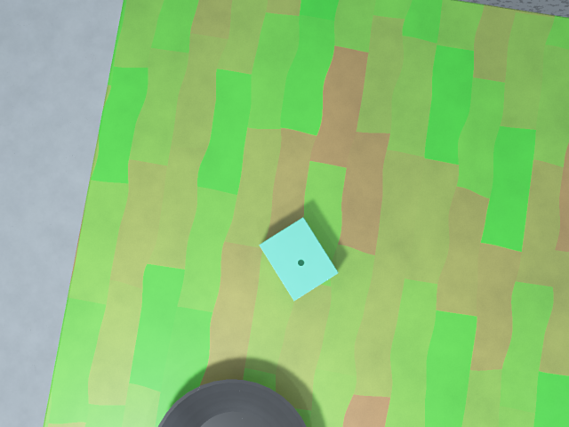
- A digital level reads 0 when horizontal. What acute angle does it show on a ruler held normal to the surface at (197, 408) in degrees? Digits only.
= 54
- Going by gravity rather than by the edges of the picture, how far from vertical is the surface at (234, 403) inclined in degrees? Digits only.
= 60
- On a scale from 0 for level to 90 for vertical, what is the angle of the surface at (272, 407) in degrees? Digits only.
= 37
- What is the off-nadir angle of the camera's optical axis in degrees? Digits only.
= 5
